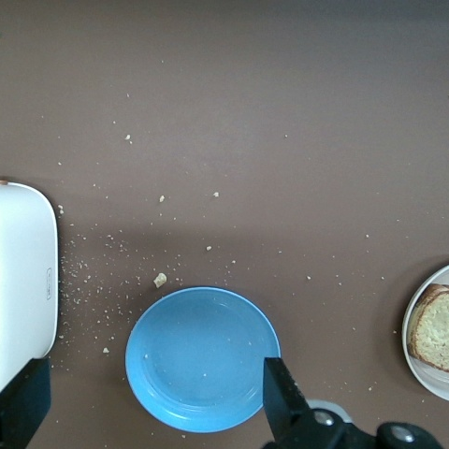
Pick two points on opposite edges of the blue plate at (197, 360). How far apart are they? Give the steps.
Physical span ≈ 19.6 cm
Opposite edges: (175, 428), (224, 290)
Span in pixels = √((224 − 175)² + (428 − 290)²) = 146 px
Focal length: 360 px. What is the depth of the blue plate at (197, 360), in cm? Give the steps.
Distance from the camera = focal length × physical span ÷ span in pixels = 360 × 19.6 ÷ 146 = 48.3 cm
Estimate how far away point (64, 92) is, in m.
0.439
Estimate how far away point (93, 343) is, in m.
0.482
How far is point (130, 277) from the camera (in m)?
0.470
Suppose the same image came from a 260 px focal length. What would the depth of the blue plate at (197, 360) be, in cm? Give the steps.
Distance from the camera = focal length × physical span ÷ span in pixels = 260 × 19.6 ÷ 146 = 34.9 cm
